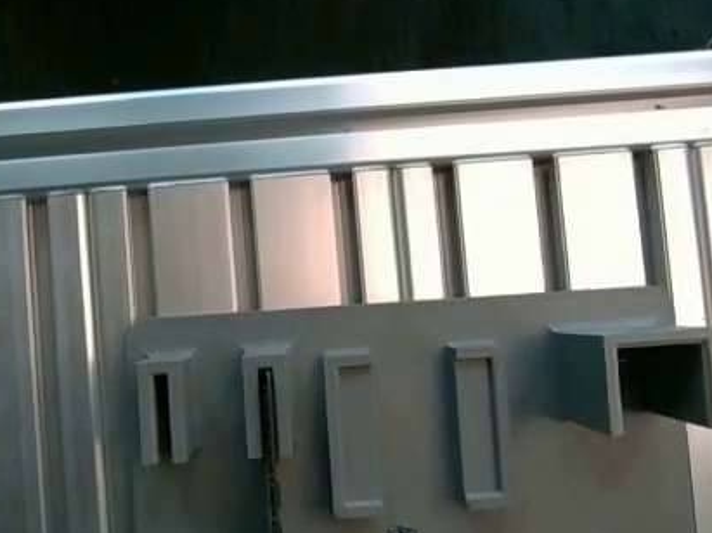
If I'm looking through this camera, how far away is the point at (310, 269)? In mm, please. 264
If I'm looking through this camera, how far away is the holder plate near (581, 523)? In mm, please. 265
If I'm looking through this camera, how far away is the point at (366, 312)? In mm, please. 259
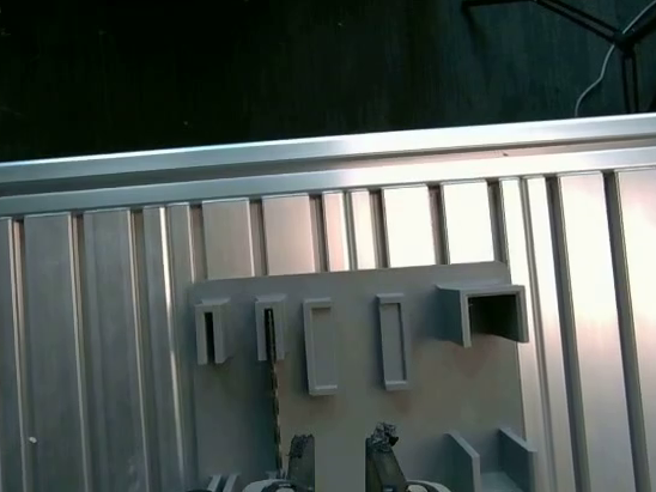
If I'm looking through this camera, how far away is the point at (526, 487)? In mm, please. 272
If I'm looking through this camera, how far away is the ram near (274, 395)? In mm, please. 292
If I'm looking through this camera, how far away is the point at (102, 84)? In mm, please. 1062
